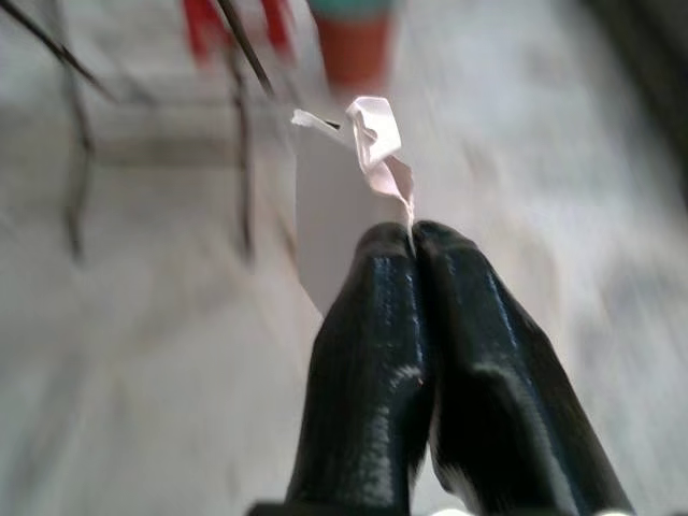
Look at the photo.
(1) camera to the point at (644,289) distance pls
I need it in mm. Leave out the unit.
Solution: 906
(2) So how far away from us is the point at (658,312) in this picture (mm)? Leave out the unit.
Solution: 880
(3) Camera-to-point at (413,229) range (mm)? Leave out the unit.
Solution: 84
